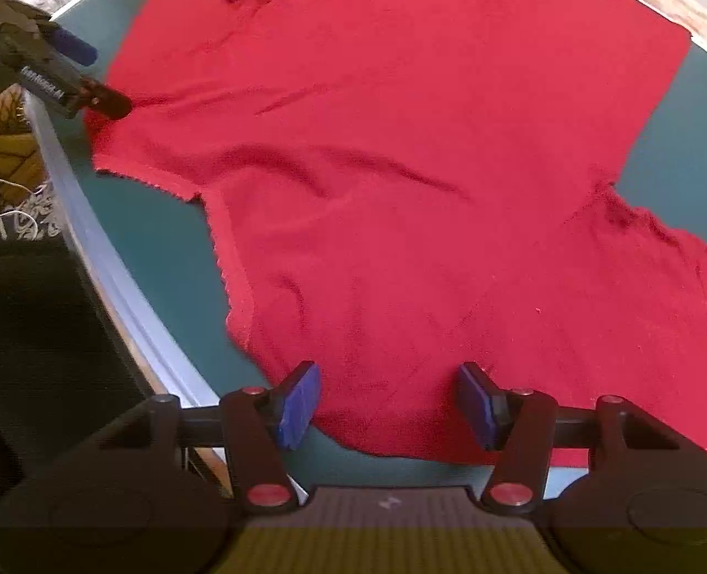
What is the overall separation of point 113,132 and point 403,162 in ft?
0.647

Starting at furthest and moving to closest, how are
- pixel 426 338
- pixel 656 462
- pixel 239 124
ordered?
pixel 239 124
pixel 426 338
pixel 656 462

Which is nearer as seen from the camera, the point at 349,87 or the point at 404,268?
the point at 404,268

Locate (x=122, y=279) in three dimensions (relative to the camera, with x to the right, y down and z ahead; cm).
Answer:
(-11.7, -0.3, 18.5)

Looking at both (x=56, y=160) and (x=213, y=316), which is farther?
(x=56, y=160)

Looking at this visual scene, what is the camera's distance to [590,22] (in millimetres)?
256

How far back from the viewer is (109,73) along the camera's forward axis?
266 mm

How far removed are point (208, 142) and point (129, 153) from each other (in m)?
0.060

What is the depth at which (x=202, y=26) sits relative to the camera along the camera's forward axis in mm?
274

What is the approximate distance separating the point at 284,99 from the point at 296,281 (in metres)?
0.119

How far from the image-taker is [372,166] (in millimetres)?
196

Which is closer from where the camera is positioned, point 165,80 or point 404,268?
point 404,268

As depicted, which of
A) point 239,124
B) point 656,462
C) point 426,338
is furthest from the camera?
point 239,124

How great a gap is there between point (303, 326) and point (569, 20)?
324 millimetres

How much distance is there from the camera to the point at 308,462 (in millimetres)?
149

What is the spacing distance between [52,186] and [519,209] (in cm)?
28.8

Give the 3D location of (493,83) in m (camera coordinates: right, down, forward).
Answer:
(0.083, -0.125, 0.219)

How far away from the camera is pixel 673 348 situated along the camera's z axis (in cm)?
14.7

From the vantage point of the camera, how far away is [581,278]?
163 mm

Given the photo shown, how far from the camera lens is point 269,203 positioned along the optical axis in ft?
0.635

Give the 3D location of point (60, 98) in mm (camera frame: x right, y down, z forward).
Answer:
(-202, -124, 203)

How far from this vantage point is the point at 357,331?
0.528 feet

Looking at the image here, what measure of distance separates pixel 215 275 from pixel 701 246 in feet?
0.841
